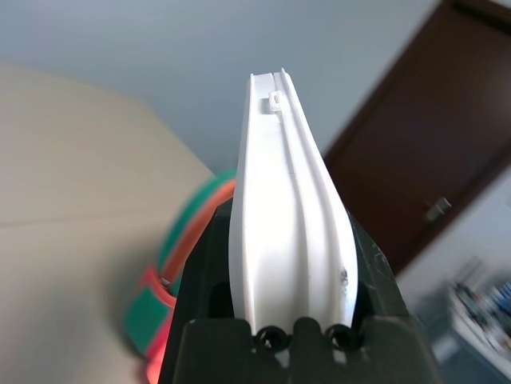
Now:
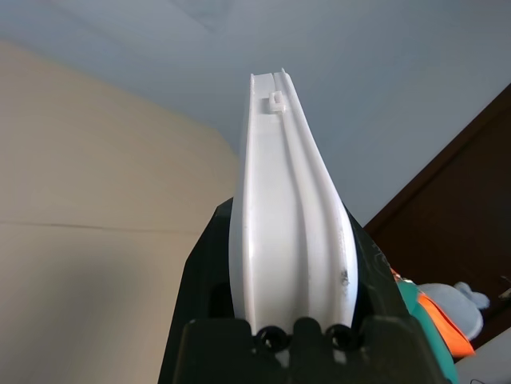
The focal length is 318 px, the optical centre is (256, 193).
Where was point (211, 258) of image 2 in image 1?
on the gripper
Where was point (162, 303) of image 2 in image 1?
[90, 284]
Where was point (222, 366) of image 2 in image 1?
on the gripper
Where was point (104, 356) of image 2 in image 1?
[25, 348]
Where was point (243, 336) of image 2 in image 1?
on the gripper
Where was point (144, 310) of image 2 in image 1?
[70, 294]
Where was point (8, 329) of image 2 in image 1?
out of view
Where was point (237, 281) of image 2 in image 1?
on the gripper
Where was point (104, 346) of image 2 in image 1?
[24, 338]
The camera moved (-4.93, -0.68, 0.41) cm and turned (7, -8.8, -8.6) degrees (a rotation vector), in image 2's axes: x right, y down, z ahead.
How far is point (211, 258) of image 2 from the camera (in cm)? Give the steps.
In image 1: it moves with the camera, so can't triangulate
Depth by eye ≈ 8.5 cm
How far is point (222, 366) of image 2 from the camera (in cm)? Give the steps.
In image 1: it moves with the camera, so can't triangulate
Depth by eye ≈ 5.8 cm
